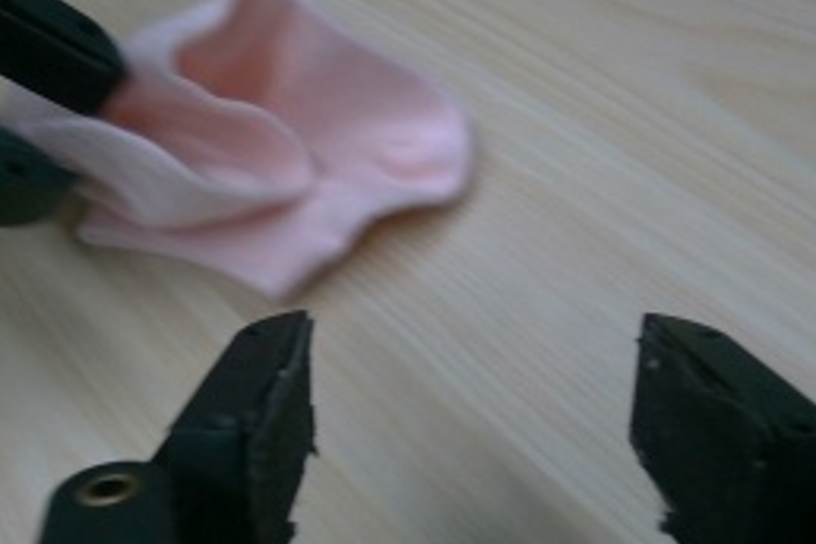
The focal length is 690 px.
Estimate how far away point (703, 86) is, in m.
0.178
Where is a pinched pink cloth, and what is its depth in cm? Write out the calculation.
Location: (273, 137)
Opposite edges: (80, 233), (384, 57)
Apparent span = √((384 - 80)² + (233 - 57)²) = 351 px
Actual span ≈ 9.4 cm
Distance = focal length × actual span / apparent span = 690 × 9.4 / 351 = 18.5 cm
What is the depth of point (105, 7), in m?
0.230
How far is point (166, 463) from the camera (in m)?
0.070
